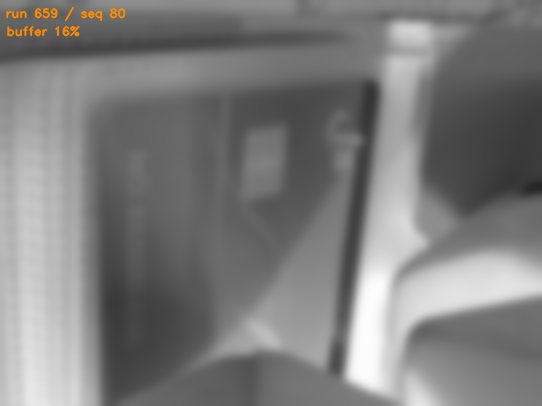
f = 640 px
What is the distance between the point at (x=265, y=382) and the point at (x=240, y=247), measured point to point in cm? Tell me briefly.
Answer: Roughly 2.1 cm in a straight line.
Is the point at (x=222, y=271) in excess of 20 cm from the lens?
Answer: no
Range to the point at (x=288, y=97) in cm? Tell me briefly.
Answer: That's 9.2 cm.
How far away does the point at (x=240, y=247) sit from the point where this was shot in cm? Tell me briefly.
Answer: Somewhere near 9.5 cm.
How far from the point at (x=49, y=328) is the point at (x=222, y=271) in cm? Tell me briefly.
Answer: Around 2.5 cm.
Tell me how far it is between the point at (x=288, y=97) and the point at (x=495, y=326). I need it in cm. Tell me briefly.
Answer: 4.3 cm or so.
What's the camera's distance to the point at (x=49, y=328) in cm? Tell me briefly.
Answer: Looks like 8.0 cm.
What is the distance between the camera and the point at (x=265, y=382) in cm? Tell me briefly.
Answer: The depth is 8.2 cm.
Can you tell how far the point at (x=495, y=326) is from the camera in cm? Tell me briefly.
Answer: Approximately 8.9 cm.
